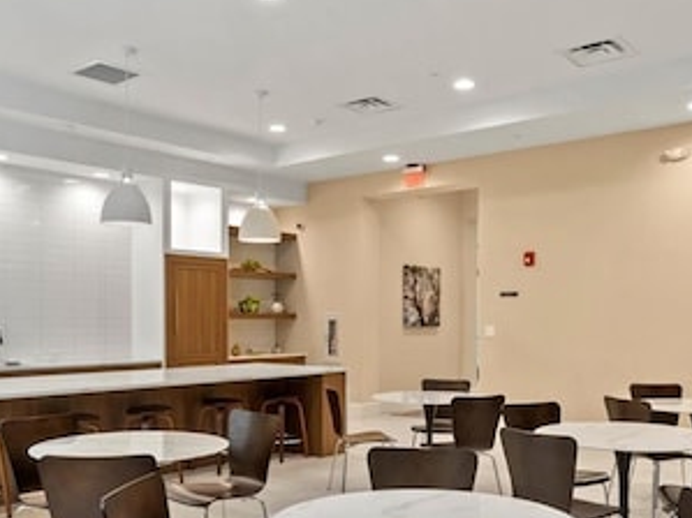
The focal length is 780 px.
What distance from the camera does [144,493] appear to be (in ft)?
7.75

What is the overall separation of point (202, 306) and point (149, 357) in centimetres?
85

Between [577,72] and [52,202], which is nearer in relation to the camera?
[577,72]

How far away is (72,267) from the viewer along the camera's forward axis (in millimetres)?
8633

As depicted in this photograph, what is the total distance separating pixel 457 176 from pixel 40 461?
7.11 m

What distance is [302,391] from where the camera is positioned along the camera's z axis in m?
7.41

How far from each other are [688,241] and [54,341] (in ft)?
21.5

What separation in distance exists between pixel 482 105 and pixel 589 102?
1088mm

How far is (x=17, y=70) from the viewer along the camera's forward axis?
6771mm

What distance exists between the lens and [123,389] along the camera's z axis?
18.0 feet

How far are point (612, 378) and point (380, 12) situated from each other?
4.52 m

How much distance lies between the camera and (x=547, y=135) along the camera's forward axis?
26.8 feet

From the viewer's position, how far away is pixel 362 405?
10.2m

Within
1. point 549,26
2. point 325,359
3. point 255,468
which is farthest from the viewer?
point 325,359

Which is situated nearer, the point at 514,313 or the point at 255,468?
the point at 255,468

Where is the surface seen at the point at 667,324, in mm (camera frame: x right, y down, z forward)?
(3156, 662, 7679)

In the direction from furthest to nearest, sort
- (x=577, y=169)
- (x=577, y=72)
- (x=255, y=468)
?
(x=577, y=169) → (x=577, y=72) → (x=255, y=468)

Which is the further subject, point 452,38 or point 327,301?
point 327,301

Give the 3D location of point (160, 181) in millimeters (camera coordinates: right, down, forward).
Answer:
(-2076, -842, 8940)

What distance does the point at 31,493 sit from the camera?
4.02 meters

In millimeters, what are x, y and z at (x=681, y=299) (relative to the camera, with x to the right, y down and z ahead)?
(3251, 409, 7610)

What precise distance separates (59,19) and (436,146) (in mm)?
4294

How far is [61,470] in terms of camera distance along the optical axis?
2.96 meters
